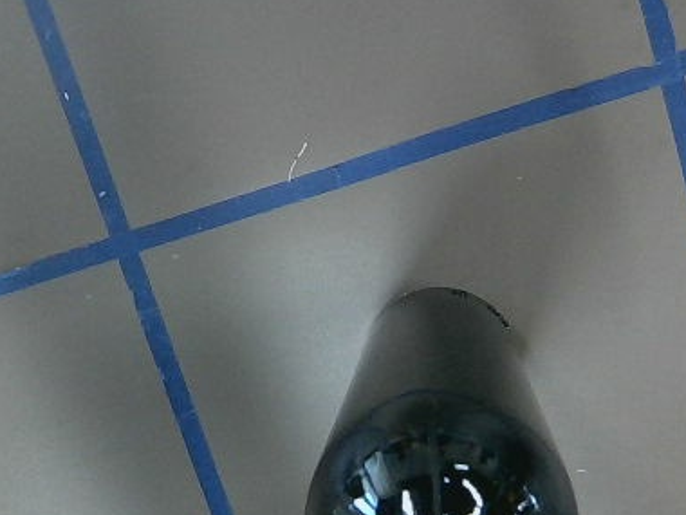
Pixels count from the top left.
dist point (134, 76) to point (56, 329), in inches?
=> Looks like 4.6 inches.
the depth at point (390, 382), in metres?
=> That's 0.231 metres.
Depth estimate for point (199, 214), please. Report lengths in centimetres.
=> Roughly 36.5 centimetres.
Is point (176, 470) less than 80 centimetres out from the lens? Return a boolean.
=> true
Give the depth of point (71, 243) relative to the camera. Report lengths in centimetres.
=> Roughly 37.5 centimetres.
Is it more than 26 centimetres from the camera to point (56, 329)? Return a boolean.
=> true
